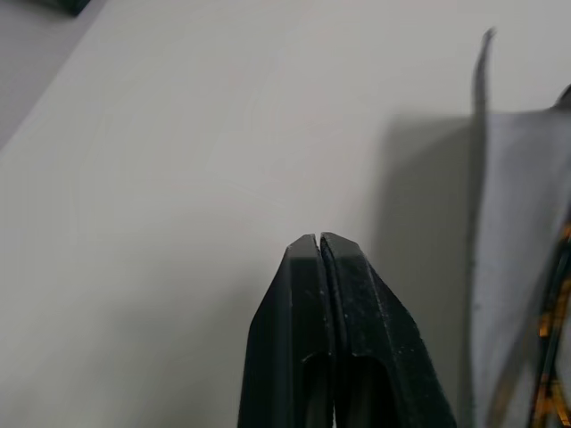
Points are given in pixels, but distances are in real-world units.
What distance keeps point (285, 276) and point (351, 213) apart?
0.339 feet

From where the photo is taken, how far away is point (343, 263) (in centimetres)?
7.4

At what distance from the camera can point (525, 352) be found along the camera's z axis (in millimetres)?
116

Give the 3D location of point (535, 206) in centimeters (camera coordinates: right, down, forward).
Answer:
(9.3, -0.3, 13.0)

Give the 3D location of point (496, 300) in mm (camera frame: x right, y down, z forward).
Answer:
(73, 30, 121)

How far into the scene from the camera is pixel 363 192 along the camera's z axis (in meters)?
0.17

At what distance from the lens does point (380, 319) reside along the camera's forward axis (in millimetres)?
63

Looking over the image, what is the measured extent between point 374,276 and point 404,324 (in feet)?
0.04

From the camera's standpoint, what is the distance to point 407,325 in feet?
0.21

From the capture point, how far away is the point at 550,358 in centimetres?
11.5

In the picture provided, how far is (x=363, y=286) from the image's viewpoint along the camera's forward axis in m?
0.07

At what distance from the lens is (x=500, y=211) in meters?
0.13

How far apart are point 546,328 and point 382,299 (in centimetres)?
9.0

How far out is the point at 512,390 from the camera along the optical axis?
11.2 centimetres

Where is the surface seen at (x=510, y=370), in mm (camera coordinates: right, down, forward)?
(73, 51, 114)

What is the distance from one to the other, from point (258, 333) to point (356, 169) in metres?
0.13
